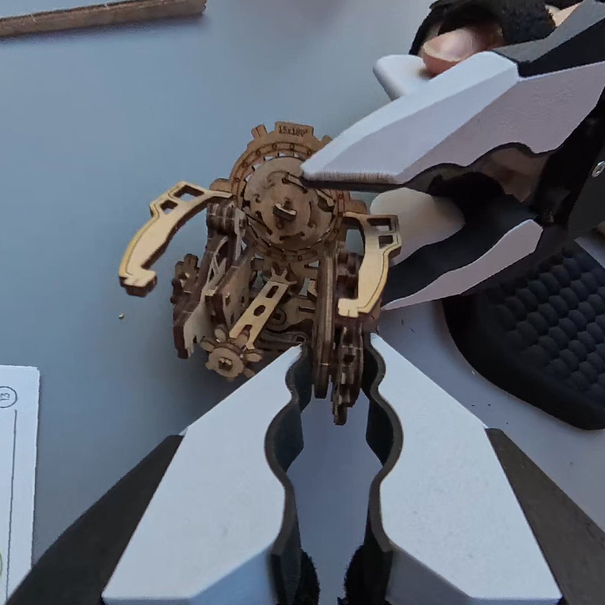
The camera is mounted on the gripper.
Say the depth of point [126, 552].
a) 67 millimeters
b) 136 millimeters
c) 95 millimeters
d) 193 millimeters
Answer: a)
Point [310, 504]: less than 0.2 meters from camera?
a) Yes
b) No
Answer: a)
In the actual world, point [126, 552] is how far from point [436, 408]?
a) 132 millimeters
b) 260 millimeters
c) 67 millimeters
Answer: c)
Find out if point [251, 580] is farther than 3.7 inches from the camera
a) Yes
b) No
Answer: b)
